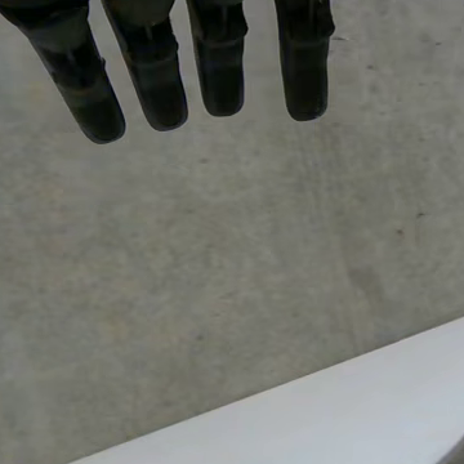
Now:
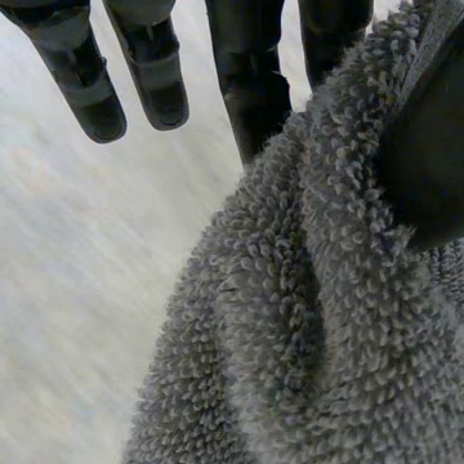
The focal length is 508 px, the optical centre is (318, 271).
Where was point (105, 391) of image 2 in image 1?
[171, 267]
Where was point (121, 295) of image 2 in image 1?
[203, 187]
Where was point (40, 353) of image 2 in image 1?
[125, 221]
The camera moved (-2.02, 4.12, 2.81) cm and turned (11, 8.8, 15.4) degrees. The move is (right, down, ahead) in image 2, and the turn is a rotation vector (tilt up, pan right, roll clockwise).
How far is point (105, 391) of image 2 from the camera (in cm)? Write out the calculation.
Same point in image 1: (171, 267)
Lens distortion: small
With the camera's turn undone = (171, 267) rotated by (-11, -8.8, -15.4) degrees = (96, 421)
Disparity in y = 421 - 391 = 30 px
Pixels from centre = 421 - 271 = 150 px
Depth = (focal length * move down - pixels from centre * move ahead) / disparity = (508 * 4.12 - 150 * 2.81) / 30 = (2092.96 - 421.5) / 30 = 1671.46 / 30 = 55.7 cm
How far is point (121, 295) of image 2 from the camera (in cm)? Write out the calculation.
Same point in image 1: (203, 187)
Lens distortion: small
With the camera's turn undone = (203, 187) rotated by (-11, -8.8, -15.4) degrees = (113, 328)
Disparity in y = 328 - 295 = 33 px
Pixels from centre = 328 - 271 = 57 px
Depth = (focal length * move down - pixels from centre * move ahead) / disparity = (508 * 4.12 - 57 * 2.81) / 33 = (2092.96 - 160.17) / 33 = 1932.79 / 33 = 58.6 cm
